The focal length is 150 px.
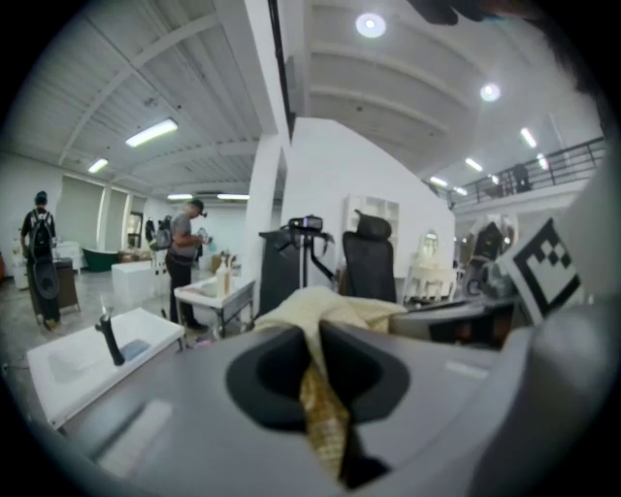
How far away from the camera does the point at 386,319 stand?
142 mm

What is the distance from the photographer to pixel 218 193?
4.179 m

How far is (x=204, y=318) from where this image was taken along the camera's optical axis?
64.34 inches

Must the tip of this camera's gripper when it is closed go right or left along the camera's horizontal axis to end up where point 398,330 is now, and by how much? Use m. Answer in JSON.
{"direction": "right", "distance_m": 0.079}

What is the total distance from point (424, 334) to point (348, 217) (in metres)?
2.327

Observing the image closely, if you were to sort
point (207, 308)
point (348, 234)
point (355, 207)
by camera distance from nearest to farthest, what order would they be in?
1. point (348, 234)
2. point (207, 308)
3. point (355, 207)

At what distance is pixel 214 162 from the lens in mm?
2551

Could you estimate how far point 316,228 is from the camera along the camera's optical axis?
1.216 metres

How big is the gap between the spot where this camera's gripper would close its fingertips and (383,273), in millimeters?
852

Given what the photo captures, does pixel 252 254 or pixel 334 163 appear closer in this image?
pixel 252 254

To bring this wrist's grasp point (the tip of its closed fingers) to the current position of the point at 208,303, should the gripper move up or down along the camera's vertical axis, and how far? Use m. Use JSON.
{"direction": "down", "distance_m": 0.330}

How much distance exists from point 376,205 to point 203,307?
109.11 inches

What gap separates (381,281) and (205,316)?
224.5 centimetres

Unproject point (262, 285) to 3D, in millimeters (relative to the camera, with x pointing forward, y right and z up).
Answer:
(1161, -405, -306)

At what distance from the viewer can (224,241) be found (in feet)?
15.161

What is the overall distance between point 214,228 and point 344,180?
14.957ft

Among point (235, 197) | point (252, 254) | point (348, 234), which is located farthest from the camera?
point (235, 197)

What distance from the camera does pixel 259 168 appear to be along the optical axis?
61.71 inches

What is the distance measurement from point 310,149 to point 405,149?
3654 millimetres

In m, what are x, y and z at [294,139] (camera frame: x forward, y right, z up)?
(2.468, -0.329, 2.173)

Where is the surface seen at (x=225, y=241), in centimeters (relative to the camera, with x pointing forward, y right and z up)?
(462.5, -296.2, 27.9)

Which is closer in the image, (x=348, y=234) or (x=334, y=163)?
(x=348, y=234)

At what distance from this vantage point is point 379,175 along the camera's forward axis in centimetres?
253.5

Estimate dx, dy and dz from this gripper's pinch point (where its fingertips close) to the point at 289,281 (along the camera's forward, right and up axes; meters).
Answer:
(1.040, -0.181, -0.203)

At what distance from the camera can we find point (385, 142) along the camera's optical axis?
12.315 ft

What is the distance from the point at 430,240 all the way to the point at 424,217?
489mm
